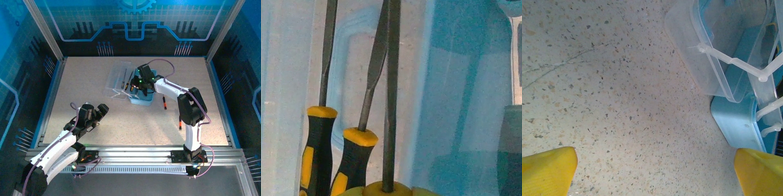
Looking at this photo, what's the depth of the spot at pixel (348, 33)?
24.0 centimetres
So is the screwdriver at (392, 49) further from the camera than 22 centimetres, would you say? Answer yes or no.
no
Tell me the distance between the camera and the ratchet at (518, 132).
14.8 centimetres
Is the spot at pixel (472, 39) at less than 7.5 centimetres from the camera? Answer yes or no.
no
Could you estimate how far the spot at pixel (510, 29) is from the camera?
14.9 centimetres
